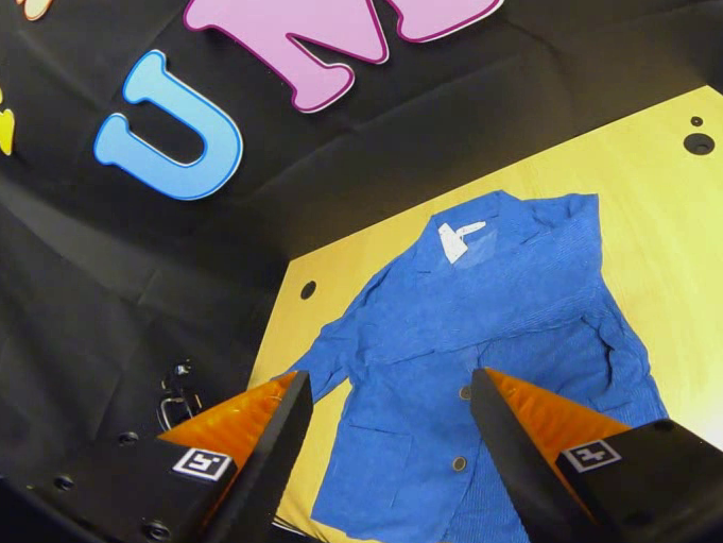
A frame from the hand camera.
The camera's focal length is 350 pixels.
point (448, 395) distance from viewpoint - 42.4 cm
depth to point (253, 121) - 51.3 cm
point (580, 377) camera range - 30.7 cm
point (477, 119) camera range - 47.7 cm
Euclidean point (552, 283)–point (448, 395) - 21.5 cm
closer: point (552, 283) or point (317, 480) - Point (552, 283)
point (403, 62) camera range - 39.1 cm
